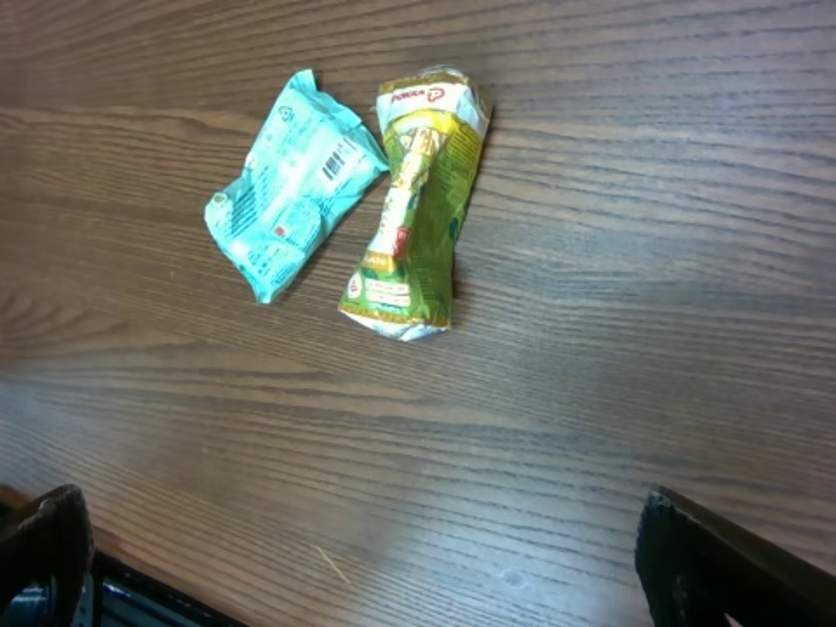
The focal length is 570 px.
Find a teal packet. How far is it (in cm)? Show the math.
Location: (314, 166)
Edge pixels: (226, 257), (349, 111)
Span in pixels = √((349 − 226)² + (257 − 111)²) = 191 px
Actual span ≈ 11.4 cm
Depth = focal length × actual span / span in pixels = 570 × 11.4 / 191 = 34.0 cm
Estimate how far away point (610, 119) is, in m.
0.287
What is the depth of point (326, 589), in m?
0.385
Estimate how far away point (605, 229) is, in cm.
29.2
